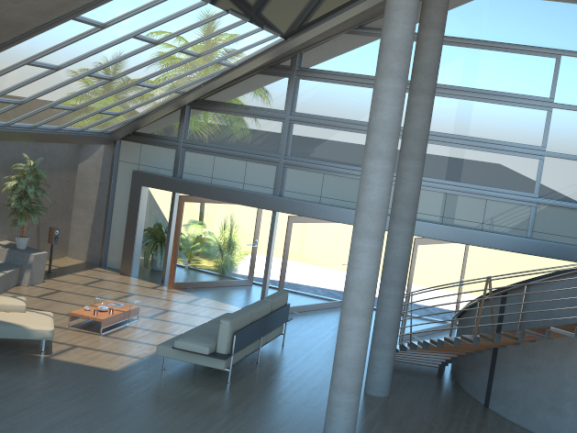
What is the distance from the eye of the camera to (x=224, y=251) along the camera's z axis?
17867 mm

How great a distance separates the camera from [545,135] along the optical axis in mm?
14703

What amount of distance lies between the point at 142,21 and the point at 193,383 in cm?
503

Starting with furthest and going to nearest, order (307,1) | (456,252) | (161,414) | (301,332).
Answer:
(456,252)
(301,332)
(307,1)
(161,414)

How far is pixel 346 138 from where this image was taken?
15.8 meters

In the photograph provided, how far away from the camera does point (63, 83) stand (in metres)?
12.9

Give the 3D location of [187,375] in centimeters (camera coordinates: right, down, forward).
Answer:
(-142, 225, 1165)

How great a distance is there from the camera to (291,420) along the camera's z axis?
1038 cm

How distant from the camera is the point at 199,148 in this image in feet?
56.1

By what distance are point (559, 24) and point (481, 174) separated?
3.08m

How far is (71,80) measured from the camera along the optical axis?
1288cm

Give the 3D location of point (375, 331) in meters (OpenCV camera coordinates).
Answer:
(1.27, 1.67, 11.78)

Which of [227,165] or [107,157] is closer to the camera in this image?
[227,165]

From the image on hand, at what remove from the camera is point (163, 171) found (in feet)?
57.8

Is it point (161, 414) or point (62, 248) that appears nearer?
point (161, 414)

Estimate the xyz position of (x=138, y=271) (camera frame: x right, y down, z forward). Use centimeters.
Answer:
(-334, 122, 1852)

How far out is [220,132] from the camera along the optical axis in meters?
16.9

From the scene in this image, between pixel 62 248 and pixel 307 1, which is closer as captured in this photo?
pixel 307 1

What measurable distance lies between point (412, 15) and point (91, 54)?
5.09 metres

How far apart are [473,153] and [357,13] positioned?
11.2ft

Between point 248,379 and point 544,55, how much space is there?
26.1 ft

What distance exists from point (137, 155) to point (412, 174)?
27.2ft

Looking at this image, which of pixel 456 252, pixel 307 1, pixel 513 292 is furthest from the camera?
pixel 456 252
